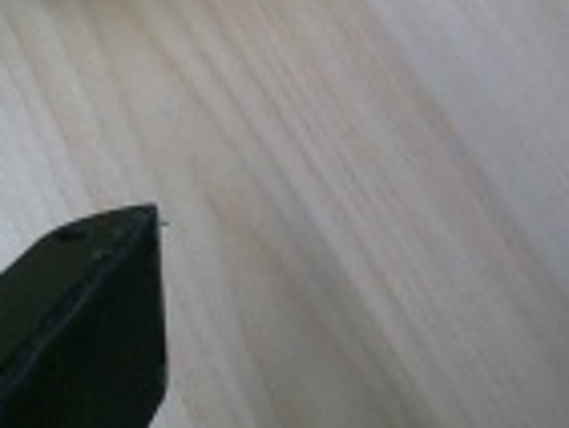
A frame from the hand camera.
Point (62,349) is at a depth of 7.5 cm.
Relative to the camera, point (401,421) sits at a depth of 13.0 cm.
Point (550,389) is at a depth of 12.8 cm.
